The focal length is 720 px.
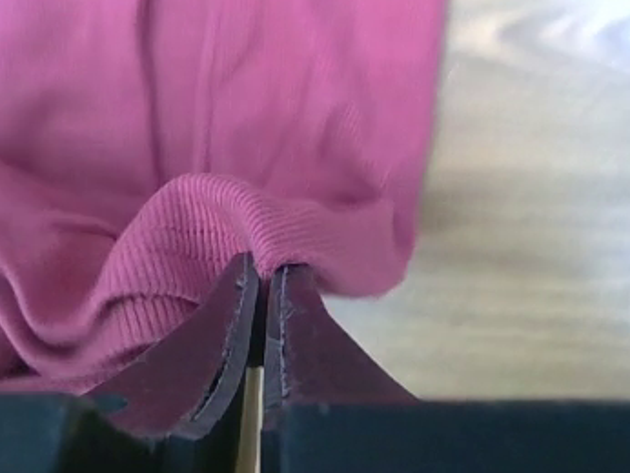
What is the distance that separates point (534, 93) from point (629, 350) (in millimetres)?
87

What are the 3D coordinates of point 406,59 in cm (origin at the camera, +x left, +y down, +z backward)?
(-3.0, -5.7, -23.0)

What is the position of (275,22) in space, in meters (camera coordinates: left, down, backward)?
(0.013, -0.072, -0.236)

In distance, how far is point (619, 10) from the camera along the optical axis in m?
0.21

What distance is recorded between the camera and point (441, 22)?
226mm

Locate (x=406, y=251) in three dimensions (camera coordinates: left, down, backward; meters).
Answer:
(-0.030, 0.005, -0.239)

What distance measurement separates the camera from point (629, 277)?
23.0cm

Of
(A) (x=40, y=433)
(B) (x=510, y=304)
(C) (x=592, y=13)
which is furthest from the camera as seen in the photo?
(B) (x=510, y=304)

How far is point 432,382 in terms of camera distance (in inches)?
9.89

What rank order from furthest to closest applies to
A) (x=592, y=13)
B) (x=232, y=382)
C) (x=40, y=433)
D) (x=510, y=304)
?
(x=510, y=304), (x=592, y=13), (x=232, y=382), (x=40, y=433)

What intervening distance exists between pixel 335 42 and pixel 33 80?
0.370 ft

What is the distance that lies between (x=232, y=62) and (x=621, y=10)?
12.4 centimetres

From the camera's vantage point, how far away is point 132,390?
8.0cm

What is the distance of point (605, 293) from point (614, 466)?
0.21 m

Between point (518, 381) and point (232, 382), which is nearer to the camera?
point (232, 382)

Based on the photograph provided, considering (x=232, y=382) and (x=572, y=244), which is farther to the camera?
(x=572, y=244)

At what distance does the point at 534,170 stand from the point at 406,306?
0.203 ft

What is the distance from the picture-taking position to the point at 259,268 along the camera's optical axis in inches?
5.25

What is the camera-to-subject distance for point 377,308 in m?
0.25

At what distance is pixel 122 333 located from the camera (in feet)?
0.54

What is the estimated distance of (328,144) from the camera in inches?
9.33

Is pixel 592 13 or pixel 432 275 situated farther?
pixel 432 275

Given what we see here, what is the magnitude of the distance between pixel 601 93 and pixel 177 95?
14.0cm
